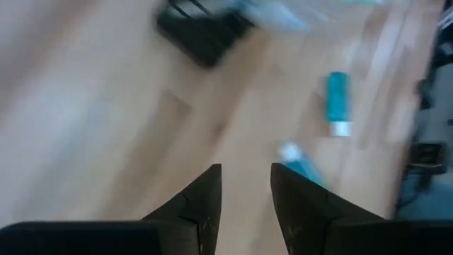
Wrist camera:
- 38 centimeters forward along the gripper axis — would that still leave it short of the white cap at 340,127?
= Nope
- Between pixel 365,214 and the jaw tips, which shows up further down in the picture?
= Pixel 365,214
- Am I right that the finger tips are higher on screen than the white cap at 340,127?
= Nope
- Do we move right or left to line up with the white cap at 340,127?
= right
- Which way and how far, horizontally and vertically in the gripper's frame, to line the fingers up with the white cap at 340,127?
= 14.7 centimeters to the right / 5.1 centimeters down
